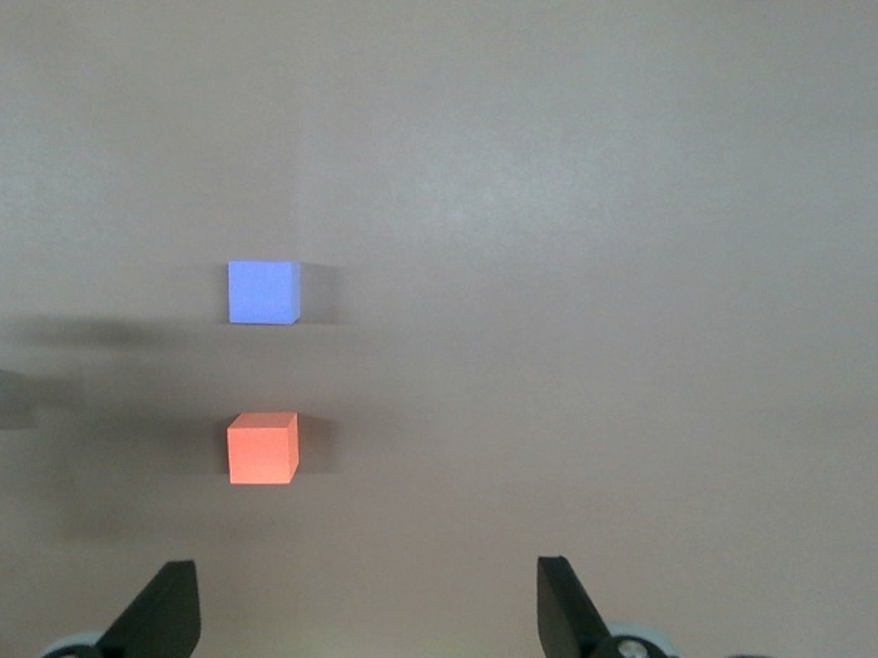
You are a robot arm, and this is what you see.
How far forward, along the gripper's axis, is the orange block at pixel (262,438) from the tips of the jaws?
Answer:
41.9cm
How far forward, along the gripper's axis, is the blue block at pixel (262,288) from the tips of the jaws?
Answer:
40.1cm
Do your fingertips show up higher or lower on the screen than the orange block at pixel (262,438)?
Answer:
lower
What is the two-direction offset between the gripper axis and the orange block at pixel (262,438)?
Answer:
left: 13.2cm, then down: 7.1cm
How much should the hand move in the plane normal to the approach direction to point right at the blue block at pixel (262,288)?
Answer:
left: 12.4cm, then up: 8.1cm
